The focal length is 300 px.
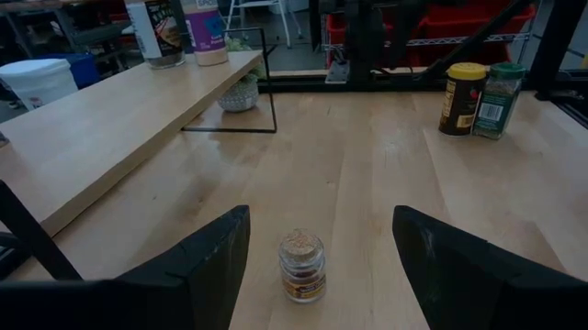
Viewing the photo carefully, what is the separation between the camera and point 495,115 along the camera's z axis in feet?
1.461

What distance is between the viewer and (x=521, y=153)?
42.5 centimetres

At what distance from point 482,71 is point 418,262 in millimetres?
440

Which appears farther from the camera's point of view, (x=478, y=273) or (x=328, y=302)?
(x=328, y=302)

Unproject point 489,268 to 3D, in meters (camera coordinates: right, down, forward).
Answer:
(0.041, 0.021, 0.063)

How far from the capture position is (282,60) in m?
3.464

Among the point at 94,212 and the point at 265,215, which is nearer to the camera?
the point at 265,215

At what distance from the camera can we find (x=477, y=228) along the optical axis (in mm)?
317

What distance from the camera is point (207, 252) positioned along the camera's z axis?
6.9cm

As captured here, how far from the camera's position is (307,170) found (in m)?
0.438

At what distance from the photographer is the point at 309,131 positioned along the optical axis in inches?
21.18

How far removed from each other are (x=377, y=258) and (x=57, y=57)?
3532 mm

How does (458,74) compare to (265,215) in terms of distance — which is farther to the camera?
(458,74)

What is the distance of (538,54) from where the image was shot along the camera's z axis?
574mm

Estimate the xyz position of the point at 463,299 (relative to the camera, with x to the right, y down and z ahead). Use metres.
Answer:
(0.040, 0.031, 0.070)

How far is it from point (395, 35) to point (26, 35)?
164.71 inches

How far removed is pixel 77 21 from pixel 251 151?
378.5 centimetres

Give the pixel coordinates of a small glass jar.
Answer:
(302, 267)
